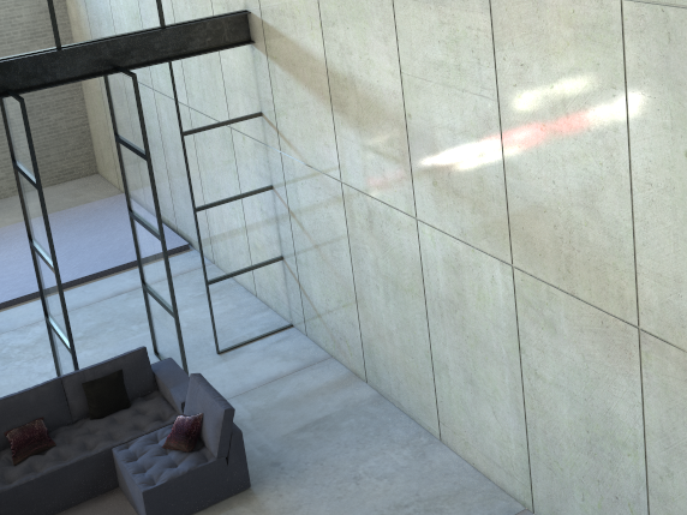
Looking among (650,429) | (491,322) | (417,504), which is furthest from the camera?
(417,504)

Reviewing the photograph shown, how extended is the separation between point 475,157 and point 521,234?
29.0 inches

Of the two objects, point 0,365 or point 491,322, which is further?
point 0,365

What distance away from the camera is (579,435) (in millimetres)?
8245

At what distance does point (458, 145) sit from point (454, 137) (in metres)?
0.08

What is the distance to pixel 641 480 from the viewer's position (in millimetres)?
7711

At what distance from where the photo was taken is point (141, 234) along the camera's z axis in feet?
39.5

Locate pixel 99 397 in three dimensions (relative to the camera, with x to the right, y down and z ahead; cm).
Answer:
(-232, 131, 1080)

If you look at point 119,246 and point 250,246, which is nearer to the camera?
point 250,246

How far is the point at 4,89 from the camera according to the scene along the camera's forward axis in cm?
1055

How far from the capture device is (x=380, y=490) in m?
9.88

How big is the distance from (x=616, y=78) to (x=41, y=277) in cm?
733

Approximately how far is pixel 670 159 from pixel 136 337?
841cm

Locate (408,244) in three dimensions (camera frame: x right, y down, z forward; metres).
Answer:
(0.60, -0.12, 9.77)

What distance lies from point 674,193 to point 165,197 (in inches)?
429

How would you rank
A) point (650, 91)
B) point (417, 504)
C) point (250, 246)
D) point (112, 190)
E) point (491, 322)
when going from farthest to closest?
point (112, 190) > point (250, 246) > point (417, 504) > point (491, 322) > point (650, 91)

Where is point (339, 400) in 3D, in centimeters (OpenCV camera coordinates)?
(-3, 145, 1135)

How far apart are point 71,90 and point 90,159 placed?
1.30 meters

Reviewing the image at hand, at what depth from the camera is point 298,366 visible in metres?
12.1

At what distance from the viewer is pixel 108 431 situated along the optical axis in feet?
34.8

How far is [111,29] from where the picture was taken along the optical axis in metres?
10.9

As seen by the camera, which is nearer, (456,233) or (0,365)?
(456,233)

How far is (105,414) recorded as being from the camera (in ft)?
35.6
